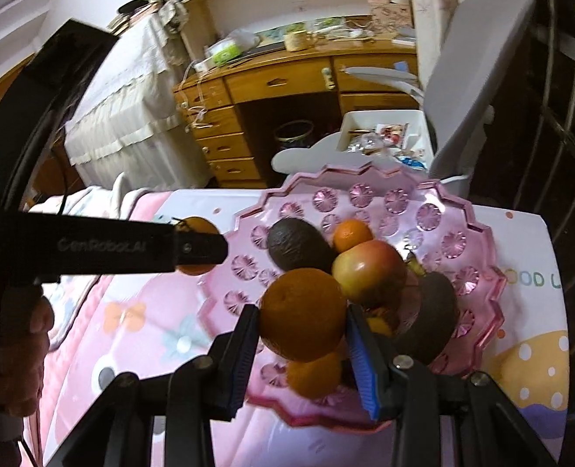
Please report the distance between the lens and point (285, 466). In metres, please. Answer: 0.170 m
Please report the distance between the lens and point (501, 199). In metres, please. Answer: 0.636 m
Please report the distance between the lens and point (464, 255). In metres, please. Answer: 0.211 m
